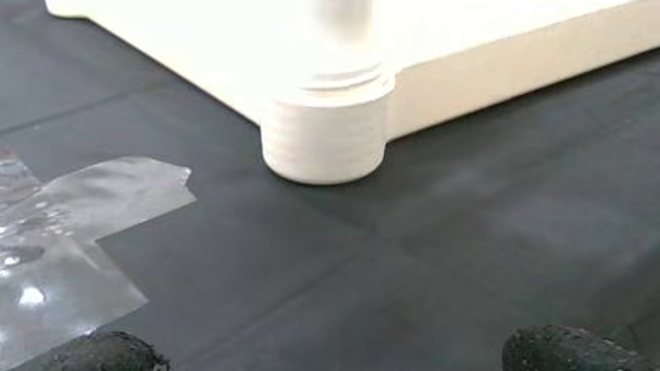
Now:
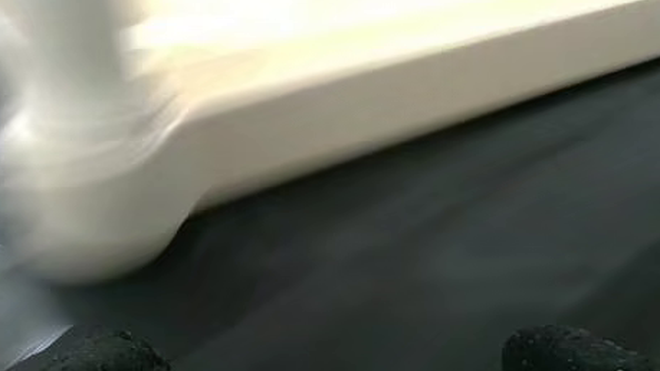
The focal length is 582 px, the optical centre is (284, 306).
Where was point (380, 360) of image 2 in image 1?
[432, 327]
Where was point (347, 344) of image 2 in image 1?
[401, 313]
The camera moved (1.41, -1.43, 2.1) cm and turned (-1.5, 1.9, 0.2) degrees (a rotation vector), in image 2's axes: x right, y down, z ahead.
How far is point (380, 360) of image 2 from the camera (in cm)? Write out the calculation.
Same point in image 1: (432, 327)
Lens distortion: small
Without the rotation = (432, 327) rotated by (1.5, -1.9, -0.2) degrees = (412, 311)
Shift in y = 311 − 360 = -49 px
Pixels from centre = 311 − 306 = 5 px
Depth = (focal length × move down − pixels from centre × move ahead) / shift = (582 × (-1.43) − 5 × 2.1) / (-49) = (-832.26 − 10.5) / (-49) = -842.76 / (-49) = 17.2 cm
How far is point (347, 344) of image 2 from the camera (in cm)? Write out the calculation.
Same point in image 1: (401, 313)
Lens distortion: small
Without the rotation = (401, 313) rotated by (1.5, -1.9, -0.2) degrees = (381, 297)
Shift in y = 297 − 344 = -47 px
Pixels from centre = 297 − 306 = -9 px
Depth = (focal length × move down − pixels from centre × move ahead) / shift = (582 × (-1.43) − (-9) × 2.1) / (-47) = (-832.26 − (-18.9)) / (-47) = -813.36 / (-47) = 17.3 cm
